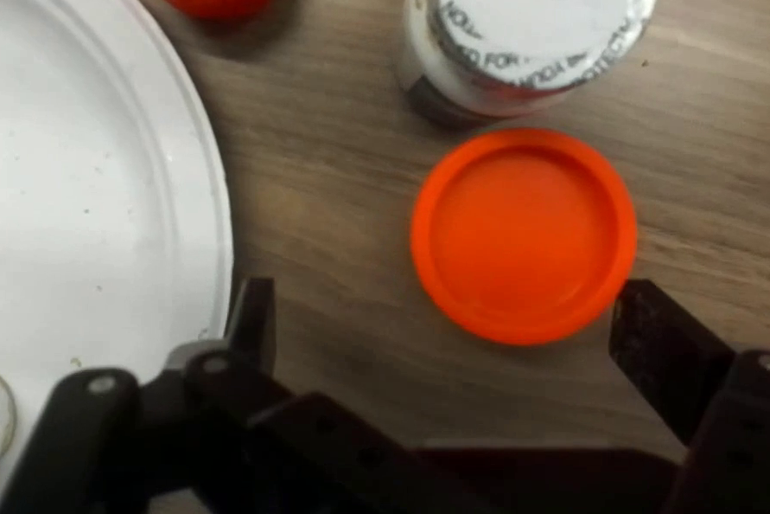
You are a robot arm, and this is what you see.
To put the plate at [3, 228] where the lid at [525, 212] is, should it go right or left in the photo? Right
Is the lid more than 100 mm wide? Return a boolean. False
